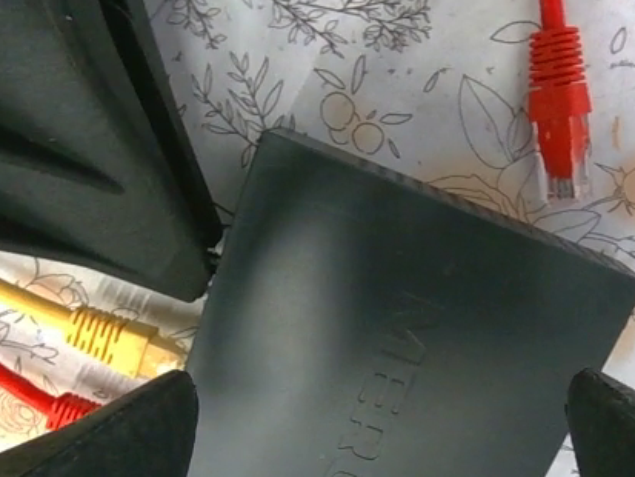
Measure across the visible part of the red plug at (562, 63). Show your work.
Physical span ≈ 1.3 cm
Opposite edges: (531, 64), (584, 63)
Apparent span = √((584 − 531)² + (64 − 63)²) = 53 px
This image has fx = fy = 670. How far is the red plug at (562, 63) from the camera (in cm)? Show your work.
Distance from the camera = focal length × physical span ÷ apparent span = 670 × 1.3 ÷ 53 = 16.4 cm
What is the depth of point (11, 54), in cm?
12.2
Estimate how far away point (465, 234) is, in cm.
15.9
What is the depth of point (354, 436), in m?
0.17
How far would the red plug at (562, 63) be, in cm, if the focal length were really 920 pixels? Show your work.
Distance from the camera = focal length × physical span ÷ apparent span = 920 × 1.3 ÷ 53 = 22.6 cm
